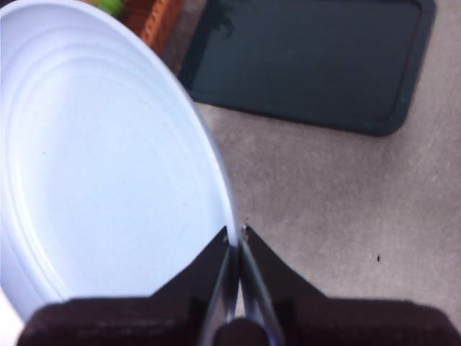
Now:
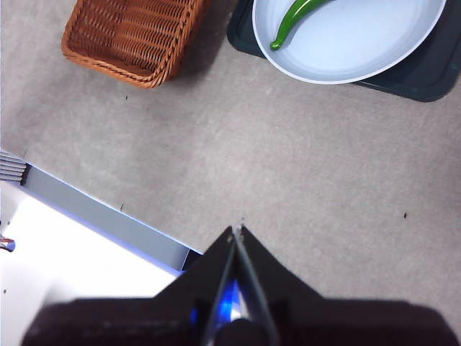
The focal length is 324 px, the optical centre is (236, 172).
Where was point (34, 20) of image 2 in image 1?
out of view
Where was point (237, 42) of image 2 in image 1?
[187, 91]
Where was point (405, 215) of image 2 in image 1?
[378, 258]
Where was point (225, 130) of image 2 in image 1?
hidden
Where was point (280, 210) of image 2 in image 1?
hidden
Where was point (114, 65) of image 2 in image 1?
hidden
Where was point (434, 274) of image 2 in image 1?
hidden
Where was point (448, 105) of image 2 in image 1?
[403, 138]
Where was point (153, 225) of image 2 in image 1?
hidden
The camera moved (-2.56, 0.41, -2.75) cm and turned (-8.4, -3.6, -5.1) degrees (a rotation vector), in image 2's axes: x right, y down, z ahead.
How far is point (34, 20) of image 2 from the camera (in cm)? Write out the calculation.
Match in image 1: out of view, so can't triangulate
Estimated depth ~ 58.1 cm
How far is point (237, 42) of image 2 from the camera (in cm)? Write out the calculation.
Match in image 1: (187, 91)
Lens distortion: small
With the camera's turn undone = (187, 91) rotated by (8.4, 3.6, 5.1) degrees = (216, 36)
Shift in x = 216 - 237 = -21 px
Pixels from centre = 216 - 236 = -20 px
Depth = (focal length * move right - pixels from centre * move ahead) / shift = (324 * (-2.56) - (-20) * (-2.75)) / (-21) = (-829.44 - 55) / (-21) = -884.44 / (-21) = 42.1 cm
